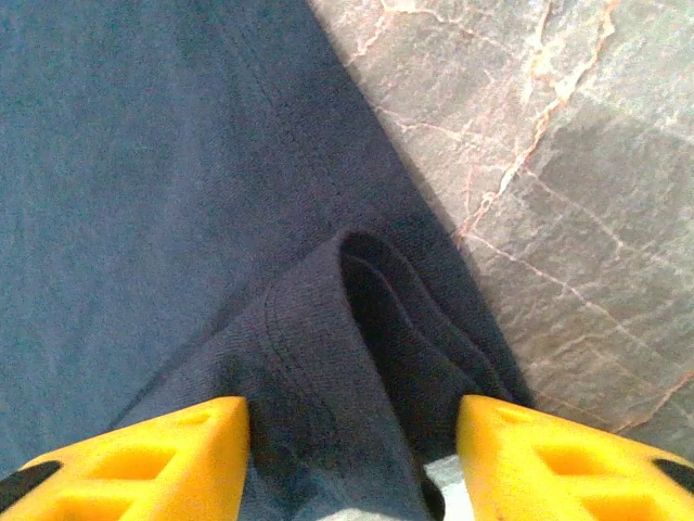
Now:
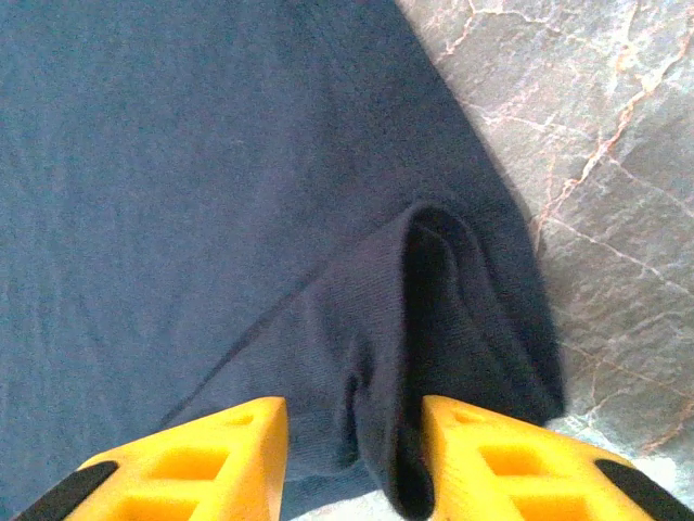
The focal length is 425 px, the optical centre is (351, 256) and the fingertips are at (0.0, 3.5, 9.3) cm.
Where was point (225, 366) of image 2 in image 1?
[147, 392]
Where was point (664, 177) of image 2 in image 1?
[580, 191]
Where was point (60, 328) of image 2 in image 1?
out of view
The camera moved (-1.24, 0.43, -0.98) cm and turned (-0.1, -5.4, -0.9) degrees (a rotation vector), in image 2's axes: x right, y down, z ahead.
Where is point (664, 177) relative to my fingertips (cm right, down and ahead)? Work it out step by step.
In image 1: (580, 191)
Lens distortion: small
With the camera's turn undone = (580, 191) rotated by (0.1, 5.4, 0.9) degrees = (636, 191)
Shift in x = 636 - 664 = -28 px
Pixels from centre = 636 - 351 = 285 px
Depth = (focal length * move right - pixels from centre * move ahead) / shift = (425 * (-1.24) - 285 * (-0.98)) / (-28) = (-527 - (-279.3)) / (-28) = -247.7 / (-28) = 8.8 cm
Right of the camera = (x - centre x) * depth / focal length = (664 - 351) * 8.8 / 425 = 6.5 cm
Down from the camera = (y - centre y) * depth / focal length = (177 - 256) * 8.8 / 425 = -1.6 cm
Offset = (right, down, depth) - fingertips = (6.5, -1.6, 8.8) - (0.0, 3.5, 9.3) = (6.5, -5.1, -0.5) cm
If I closed now, would that point be between the fingertips? no
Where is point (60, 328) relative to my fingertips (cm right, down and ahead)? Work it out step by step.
In image 1: out of view, so can't triangulate
Depth by eye ~ 23.7 cm
Right of the camera ~ -16.4 cm
Down from the camera ~ 4.0 cm
Offset = (right, down, depth) - fingertips = (-16.4, 4.0, 23.7) - (0.0, 3.5, 9.3) = (-16.4, 0.5, 14.4) cm
If I closed now, would that point be between the fingertips? no
